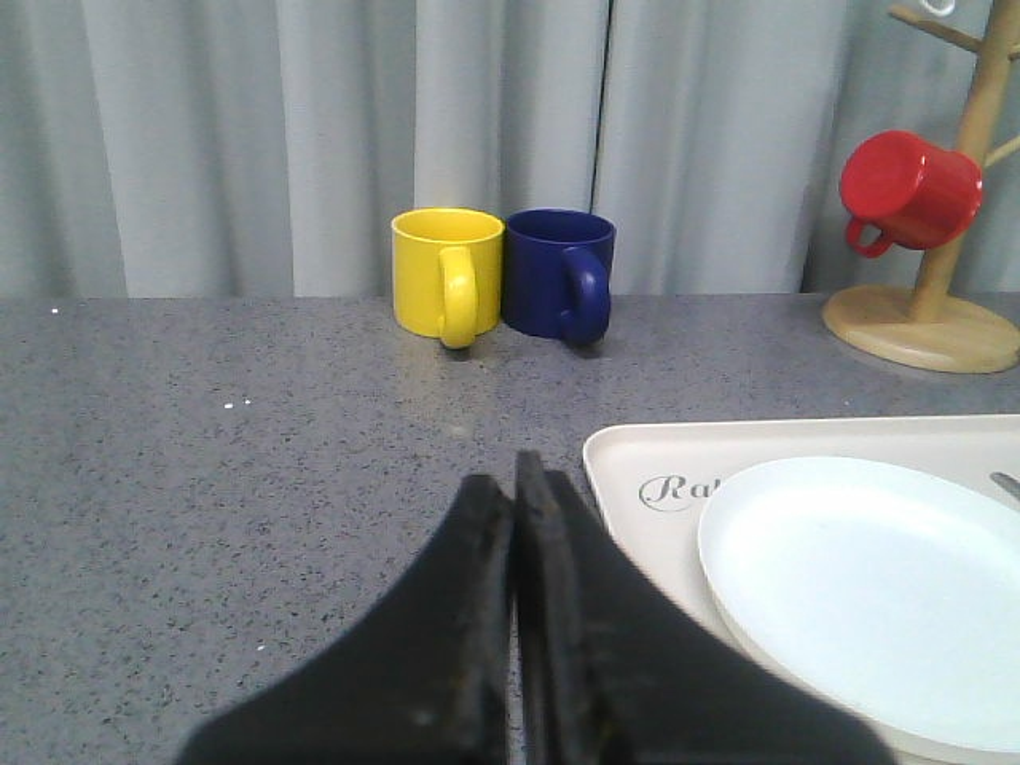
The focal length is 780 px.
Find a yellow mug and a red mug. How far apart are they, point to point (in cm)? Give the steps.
Yellow mug: pixel (448, 247), depth ~ 57.5 cm
Red mug: pixel (915, 190), depth ~ 53.1 cm
Offset across the image ~ 32.0 cm
Depth offset = 57.5 - 53.1 = 4.4 cm
Total distance = sqrt(offset across the image**2 + depth offset**2) = sqrt(32.0**2 + 4.4**2) = 32.3 cm
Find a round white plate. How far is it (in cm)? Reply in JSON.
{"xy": [863, 574], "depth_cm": 38.6}
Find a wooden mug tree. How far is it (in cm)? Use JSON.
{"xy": [921, 327], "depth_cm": 63.4}
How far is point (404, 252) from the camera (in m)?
0.595
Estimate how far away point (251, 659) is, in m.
0.328
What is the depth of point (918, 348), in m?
0.602
